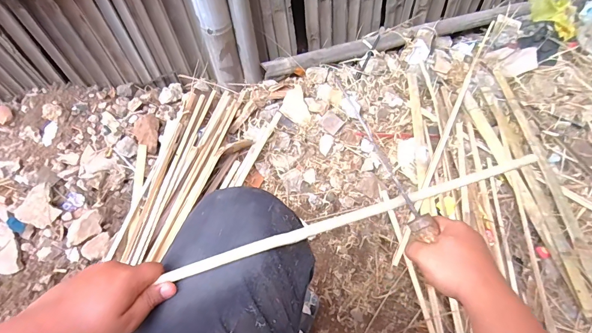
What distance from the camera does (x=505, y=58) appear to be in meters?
0.998

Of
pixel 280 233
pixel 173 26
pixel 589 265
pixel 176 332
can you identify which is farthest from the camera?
pixel 173 26

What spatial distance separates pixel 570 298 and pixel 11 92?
138.9cm

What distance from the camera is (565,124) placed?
898mm

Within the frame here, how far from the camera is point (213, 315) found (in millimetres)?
362

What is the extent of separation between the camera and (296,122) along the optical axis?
89.9 cm

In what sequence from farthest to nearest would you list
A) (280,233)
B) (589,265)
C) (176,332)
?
(589,265)
(280,233)
(176,332)

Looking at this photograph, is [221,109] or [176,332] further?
[221,109]

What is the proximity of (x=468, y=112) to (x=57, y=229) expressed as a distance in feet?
3.385

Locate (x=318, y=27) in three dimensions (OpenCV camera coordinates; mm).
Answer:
(61, -374, 943)

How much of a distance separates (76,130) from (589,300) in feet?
3.973

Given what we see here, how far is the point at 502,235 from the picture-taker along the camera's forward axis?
0.761 metres

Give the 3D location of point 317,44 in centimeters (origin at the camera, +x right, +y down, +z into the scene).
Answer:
(6.1, -34.3, 98.4)

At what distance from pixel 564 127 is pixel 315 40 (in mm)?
682

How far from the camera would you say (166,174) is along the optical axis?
80.8cm

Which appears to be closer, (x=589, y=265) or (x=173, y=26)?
(x=589, y=265)

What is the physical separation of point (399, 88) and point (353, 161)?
0.260 metres

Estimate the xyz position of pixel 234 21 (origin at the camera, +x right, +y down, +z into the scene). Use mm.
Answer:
(-148, -345, 829)

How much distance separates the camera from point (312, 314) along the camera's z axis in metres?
0.711

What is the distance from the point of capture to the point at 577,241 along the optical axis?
2.429 feet

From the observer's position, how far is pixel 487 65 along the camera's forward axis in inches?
39.31

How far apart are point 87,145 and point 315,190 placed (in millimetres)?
589

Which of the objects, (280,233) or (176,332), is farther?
(280,233)
